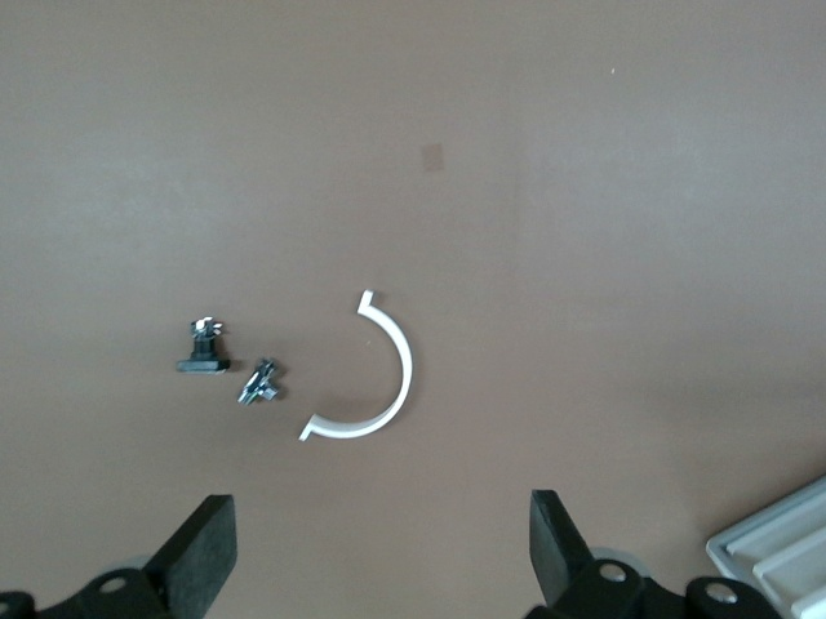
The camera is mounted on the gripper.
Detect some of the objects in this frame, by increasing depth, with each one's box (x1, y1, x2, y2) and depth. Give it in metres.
- white plastic tray: [707, 477, 826, 619]; 0.550 m
- black metal connector: [177, 317, 231, 374]; 0.584 m
- silver metal fitting: [237, 359, 280, 405]; 0.593 m
- white curved plastic part: [299, 290, 413, 441]; 0.595 m

